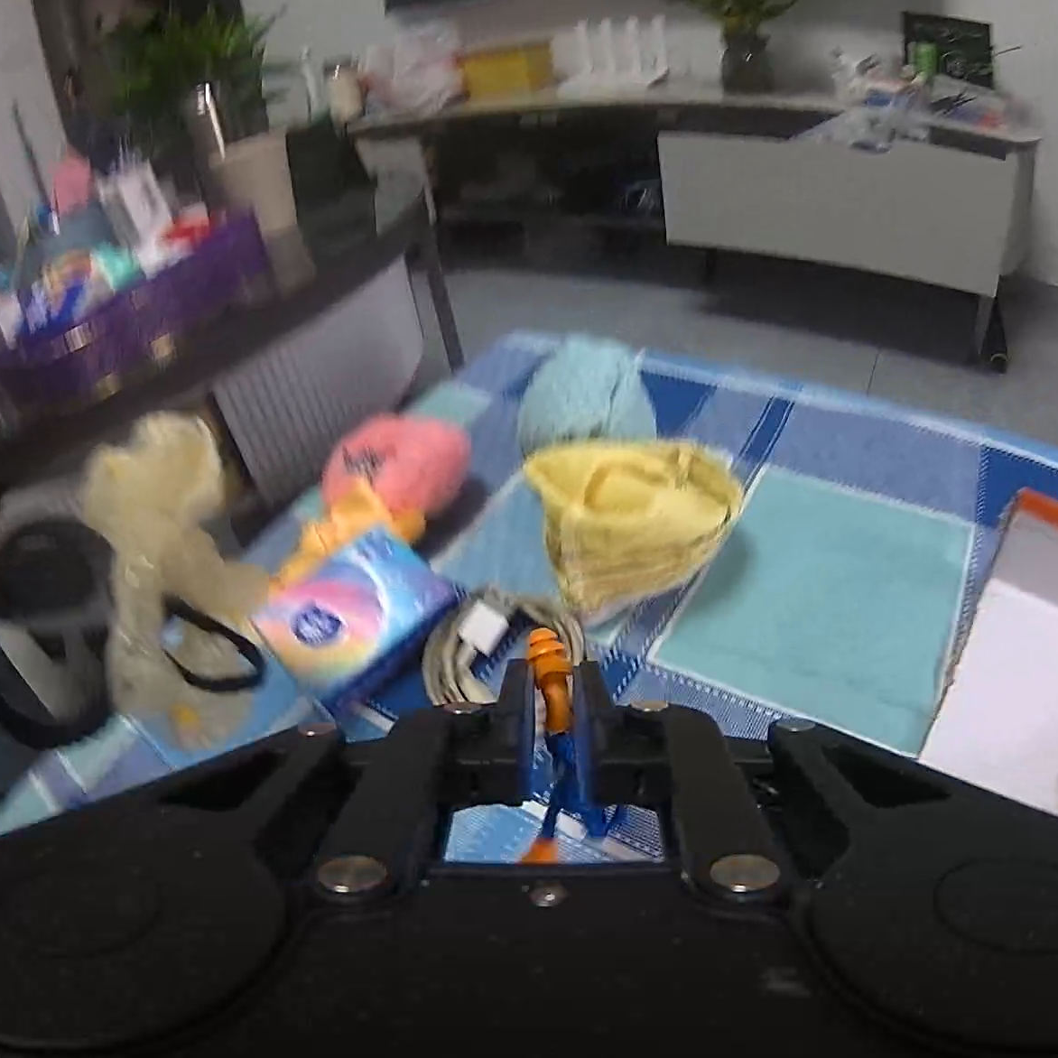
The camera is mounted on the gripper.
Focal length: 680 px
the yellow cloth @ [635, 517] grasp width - 0.06 m
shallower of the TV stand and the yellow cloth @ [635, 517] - the yellow cloth
